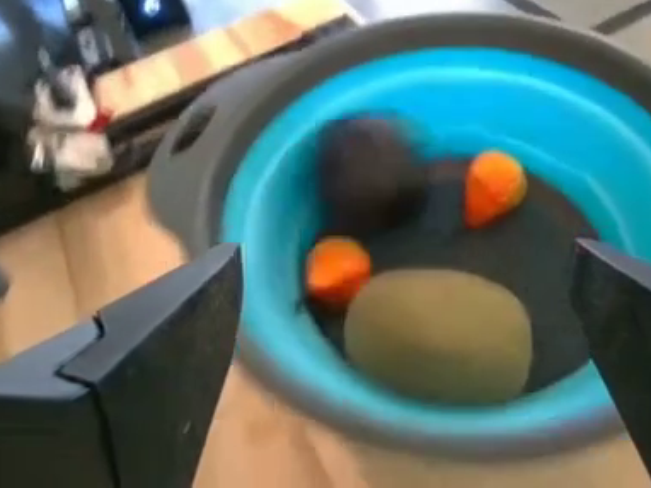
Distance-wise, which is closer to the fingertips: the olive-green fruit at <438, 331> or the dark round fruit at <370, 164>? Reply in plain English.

Given the olive-green fruit at <438, 331> and the dark round fruit at <370, 164>, the closer one to the gripper is the olive-green fruit.

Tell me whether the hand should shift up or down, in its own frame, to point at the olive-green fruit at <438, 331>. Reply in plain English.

In gripper coordinates, the vertical direction toward the olive-green fruit at <438, 331> is down.

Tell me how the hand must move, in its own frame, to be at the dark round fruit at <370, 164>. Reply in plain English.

In gripper coordinates, the offset from the fingertips to the dark round fruit at <370, 164> is 0.009 m left, 0.028 m down and 0.144 m forward.

